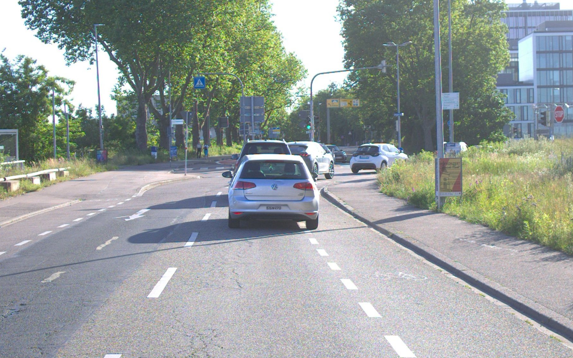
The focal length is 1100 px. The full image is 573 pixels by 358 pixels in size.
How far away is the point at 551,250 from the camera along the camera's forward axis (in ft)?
55.0

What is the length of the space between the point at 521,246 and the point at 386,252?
2131 mm

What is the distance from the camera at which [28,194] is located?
37.9 meters

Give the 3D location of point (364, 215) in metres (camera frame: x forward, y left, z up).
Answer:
(26.81, -1.90, -0.89)

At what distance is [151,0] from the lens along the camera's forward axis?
79639 mm

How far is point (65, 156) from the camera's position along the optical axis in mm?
59051

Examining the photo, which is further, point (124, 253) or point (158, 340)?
point (124, 253)

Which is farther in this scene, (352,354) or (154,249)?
(154,249)

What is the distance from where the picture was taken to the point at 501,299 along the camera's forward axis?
39.5ft

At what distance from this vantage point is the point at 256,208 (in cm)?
2053

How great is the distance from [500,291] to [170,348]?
4912 millimetres

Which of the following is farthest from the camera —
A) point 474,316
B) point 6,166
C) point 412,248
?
point 6,166

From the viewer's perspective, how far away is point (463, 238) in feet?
62.7

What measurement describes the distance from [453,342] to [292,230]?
1254cm

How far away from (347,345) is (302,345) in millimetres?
368

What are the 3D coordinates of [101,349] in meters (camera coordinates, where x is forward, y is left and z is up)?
(8.61, 1.44, -1.32)

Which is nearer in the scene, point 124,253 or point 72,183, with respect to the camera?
point 124,253

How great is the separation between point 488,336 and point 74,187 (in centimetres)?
3594

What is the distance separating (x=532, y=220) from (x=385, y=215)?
25.0 feet

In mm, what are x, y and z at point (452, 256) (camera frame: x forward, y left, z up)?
(16214, -2444, -1132)

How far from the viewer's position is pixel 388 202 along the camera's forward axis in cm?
3140

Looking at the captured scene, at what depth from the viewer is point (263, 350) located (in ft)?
28.4

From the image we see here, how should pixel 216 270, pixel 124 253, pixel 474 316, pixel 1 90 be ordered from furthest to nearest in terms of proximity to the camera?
1. pixel 1 90
2. pixel 124 253
3. pixel 216 270
4. pixel 474 316
